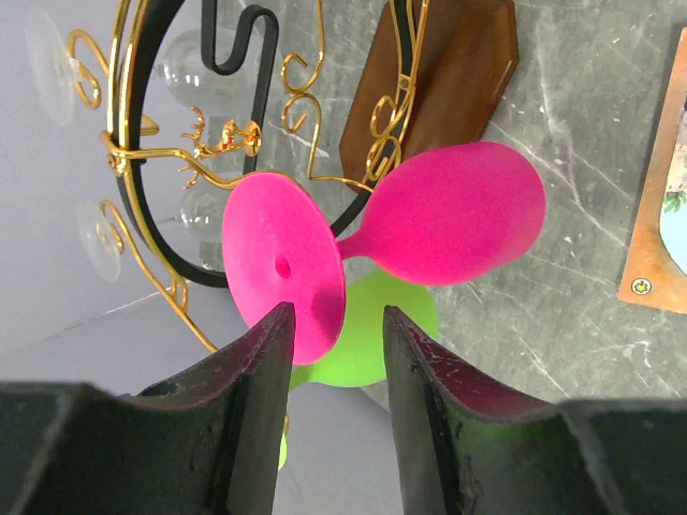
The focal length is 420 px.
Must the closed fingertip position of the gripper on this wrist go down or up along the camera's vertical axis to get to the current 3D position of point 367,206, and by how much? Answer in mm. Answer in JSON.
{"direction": "up", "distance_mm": 45}

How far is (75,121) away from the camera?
47.6 cm

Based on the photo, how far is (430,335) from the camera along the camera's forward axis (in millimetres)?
336

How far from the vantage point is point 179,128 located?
1.913 feet

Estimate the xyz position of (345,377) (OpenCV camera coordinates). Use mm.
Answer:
(2, 81, 292)

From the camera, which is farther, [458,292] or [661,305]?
[458,292]

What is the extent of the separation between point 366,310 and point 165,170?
431 mm

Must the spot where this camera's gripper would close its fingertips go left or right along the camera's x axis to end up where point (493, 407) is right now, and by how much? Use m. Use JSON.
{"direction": "right", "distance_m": 0.023}

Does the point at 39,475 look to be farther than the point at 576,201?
No

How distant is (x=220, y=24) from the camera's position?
536 mm

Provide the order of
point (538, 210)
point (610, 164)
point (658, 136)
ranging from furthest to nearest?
1. point (610, 164)
2. point (658, 136)
3. point (538, 210)

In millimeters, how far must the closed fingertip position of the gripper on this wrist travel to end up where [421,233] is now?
67

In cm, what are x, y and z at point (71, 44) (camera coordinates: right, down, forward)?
(-17.0, -13.5, 26.0)

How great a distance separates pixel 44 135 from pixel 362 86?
351 mm

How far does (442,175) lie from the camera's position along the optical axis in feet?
0.68

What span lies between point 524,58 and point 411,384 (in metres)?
0.34

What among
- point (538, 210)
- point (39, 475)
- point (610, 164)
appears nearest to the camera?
point (39, 475)

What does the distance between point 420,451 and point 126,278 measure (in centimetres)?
65.2

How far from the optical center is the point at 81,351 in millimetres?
564

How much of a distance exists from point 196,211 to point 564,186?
331mm

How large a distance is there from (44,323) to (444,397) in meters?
0.64

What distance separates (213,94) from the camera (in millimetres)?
346

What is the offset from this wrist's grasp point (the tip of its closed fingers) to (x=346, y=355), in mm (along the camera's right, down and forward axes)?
(1, 47, 139)

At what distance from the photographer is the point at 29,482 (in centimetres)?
3.1

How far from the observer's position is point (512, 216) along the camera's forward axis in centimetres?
22.0

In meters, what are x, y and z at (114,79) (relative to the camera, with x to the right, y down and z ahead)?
(-0.105, -0.083, 0.192)

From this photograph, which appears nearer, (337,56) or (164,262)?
(164,262)
